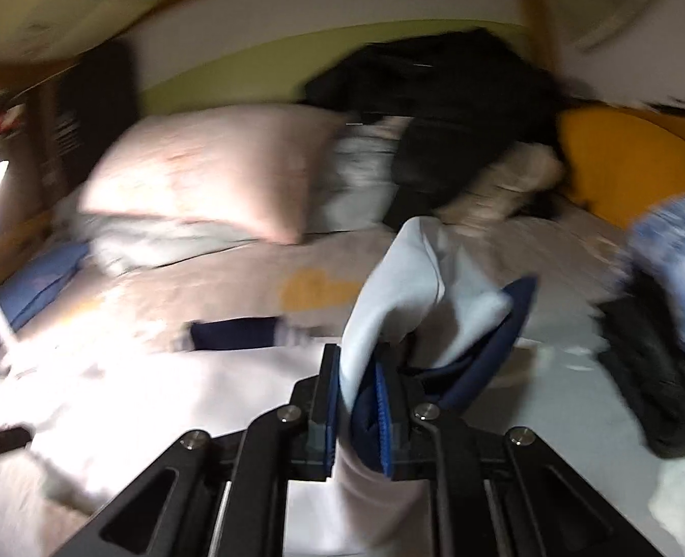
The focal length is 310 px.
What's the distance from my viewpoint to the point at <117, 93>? 77.4cm
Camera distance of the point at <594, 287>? 31.8cm
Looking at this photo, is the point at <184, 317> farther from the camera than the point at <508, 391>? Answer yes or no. yes
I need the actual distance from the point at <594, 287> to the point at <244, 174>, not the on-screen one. 64.4cm
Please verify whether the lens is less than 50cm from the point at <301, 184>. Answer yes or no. no
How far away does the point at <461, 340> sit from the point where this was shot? 12.8cm
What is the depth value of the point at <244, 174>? 58.9cm
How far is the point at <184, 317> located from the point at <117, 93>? 99.3cm
